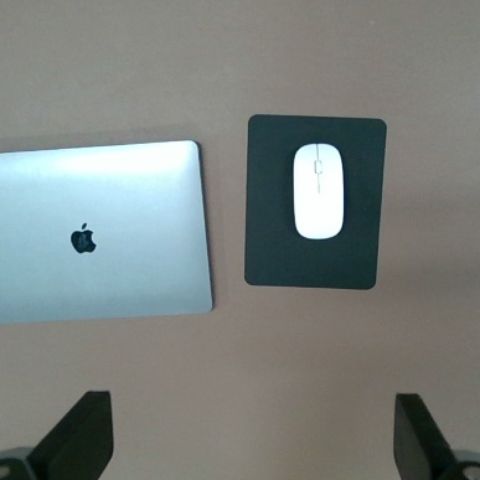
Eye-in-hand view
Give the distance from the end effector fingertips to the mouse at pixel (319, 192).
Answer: Roughly 16.3 inches.
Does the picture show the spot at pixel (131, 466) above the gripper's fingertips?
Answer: No.
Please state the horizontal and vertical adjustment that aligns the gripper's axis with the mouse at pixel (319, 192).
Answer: Right by 2.0 inches; up by 3.0 inches.
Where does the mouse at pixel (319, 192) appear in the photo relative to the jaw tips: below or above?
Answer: Above.
